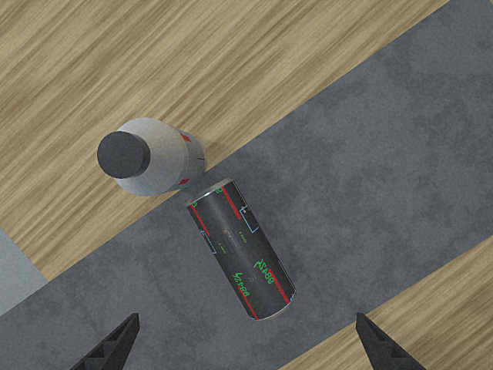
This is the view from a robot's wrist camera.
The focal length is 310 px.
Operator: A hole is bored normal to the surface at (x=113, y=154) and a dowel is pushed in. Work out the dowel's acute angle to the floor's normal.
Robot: Around 0 deg.
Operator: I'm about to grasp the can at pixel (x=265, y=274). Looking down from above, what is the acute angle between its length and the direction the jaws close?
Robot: Around 60 deg.
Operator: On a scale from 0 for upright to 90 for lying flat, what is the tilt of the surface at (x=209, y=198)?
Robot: Around 86 deg.
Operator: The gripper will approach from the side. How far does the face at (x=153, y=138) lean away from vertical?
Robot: Around 32 deg.
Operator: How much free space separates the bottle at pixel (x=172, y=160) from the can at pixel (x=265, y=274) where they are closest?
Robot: Around 1.3 centimeters.
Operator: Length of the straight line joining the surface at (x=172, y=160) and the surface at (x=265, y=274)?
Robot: Around 13.5 centimeters.
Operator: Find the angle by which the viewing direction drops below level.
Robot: Around 85 deg.
